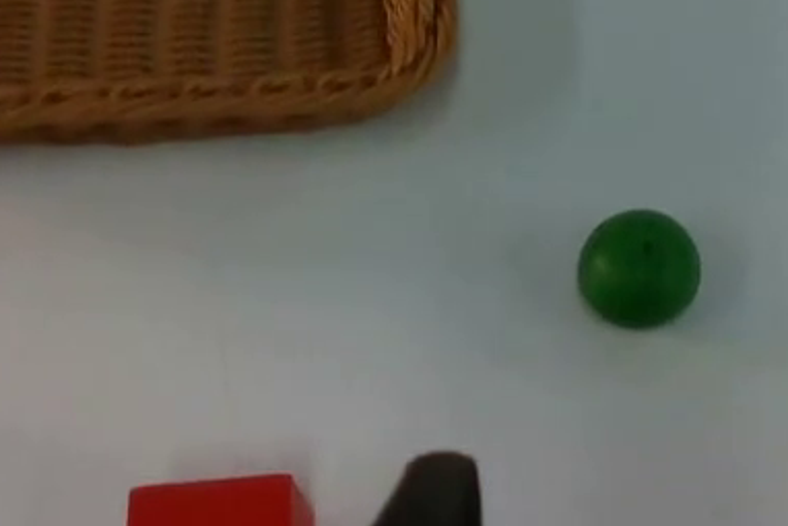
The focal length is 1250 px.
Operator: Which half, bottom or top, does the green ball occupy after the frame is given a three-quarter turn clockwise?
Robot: top
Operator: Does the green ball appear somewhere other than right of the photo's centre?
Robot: no
